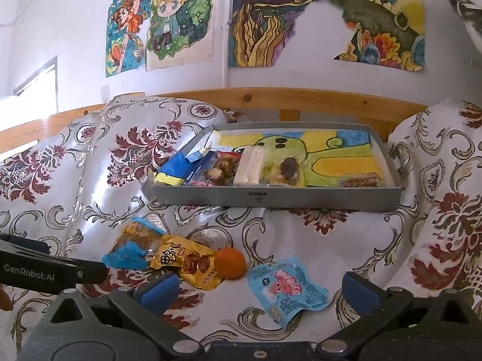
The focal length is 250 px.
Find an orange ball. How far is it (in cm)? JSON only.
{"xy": [230, 262], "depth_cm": 27.2}
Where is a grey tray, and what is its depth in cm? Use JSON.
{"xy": [275, 198], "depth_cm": 31.6}
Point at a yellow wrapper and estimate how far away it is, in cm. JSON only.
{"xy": [187, 260], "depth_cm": 28.9}
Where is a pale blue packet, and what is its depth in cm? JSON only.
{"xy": [287, 289], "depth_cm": 23.5}
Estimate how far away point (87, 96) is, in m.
0.816
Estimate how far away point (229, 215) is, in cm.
33.0
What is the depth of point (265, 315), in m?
0.223
